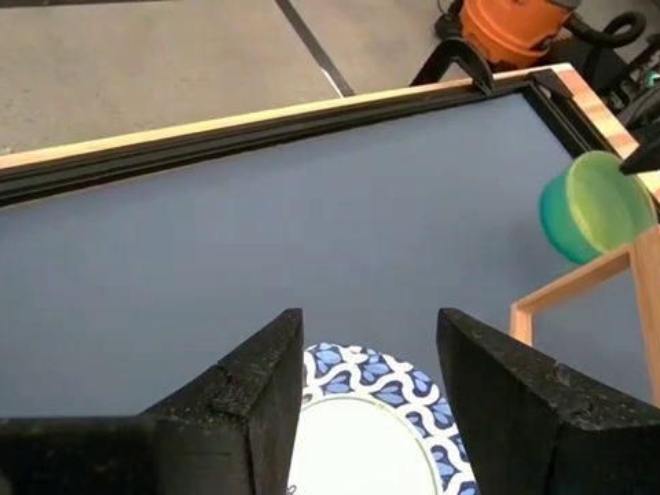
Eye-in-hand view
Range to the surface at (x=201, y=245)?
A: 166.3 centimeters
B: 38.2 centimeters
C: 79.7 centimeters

B

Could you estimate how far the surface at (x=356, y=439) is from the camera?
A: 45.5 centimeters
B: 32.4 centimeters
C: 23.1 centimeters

B

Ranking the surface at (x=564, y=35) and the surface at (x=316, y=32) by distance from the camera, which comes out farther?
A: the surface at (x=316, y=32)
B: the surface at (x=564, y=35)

B

